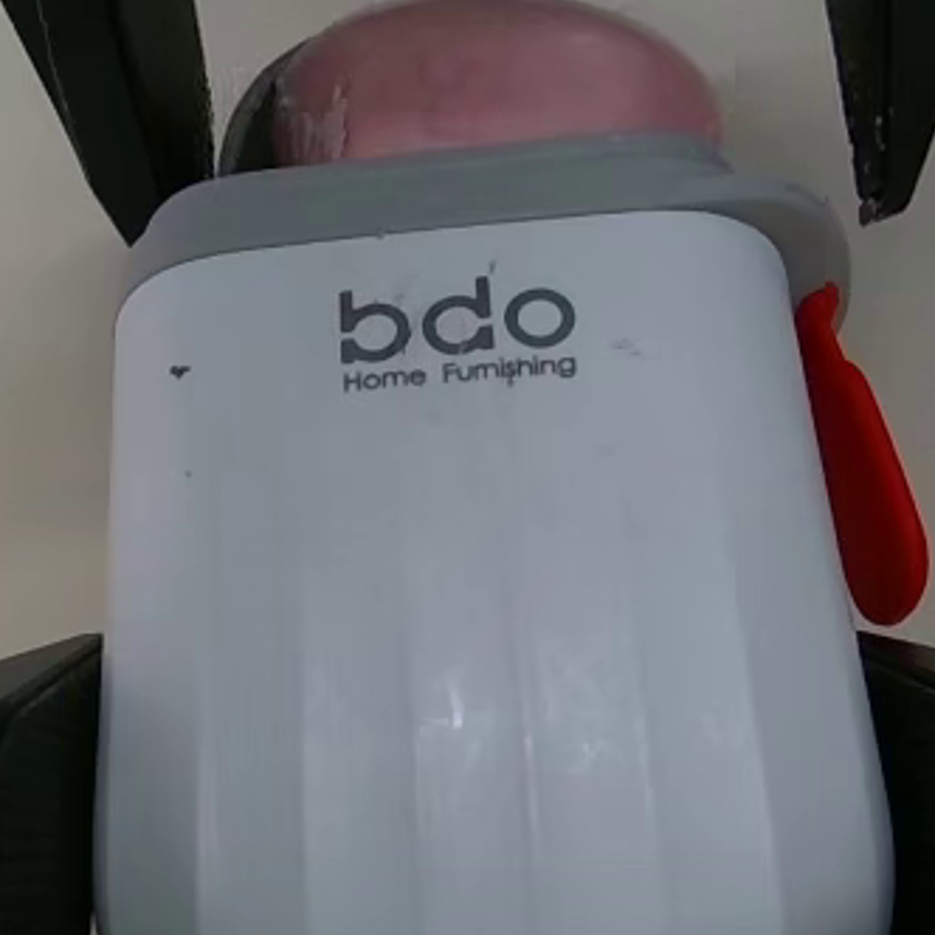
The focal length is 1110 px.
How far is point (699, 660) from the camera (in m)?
0.078
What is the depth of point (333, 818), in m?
0.075
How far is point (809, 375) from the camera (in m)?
0.108
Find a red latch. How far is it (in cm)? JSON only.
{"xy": [857, 468], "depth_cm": 10.4}
